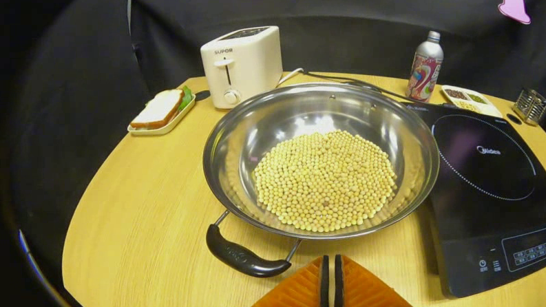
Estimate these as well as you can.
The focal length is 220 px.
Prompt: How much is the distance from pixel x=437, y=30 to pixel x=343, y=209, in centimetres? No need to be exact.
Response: It comes to 68 centimetres.

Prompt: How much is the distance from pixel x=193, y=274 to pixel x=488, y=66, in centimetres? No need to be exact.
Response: It comes to 94 centimetres.

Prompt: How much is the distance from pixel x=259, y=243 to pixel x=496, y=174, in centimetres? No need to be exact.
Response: It comes to 30 centimetres.

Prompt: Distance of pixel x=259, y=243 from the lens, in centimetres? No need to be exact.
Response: Maybe 21 centimetres.

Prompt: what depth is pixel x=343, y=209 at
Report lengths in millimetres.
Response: That's 212 millimetres.

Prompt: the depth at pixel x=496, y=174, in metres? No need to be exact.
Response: I'd estimate 0.17 metres.

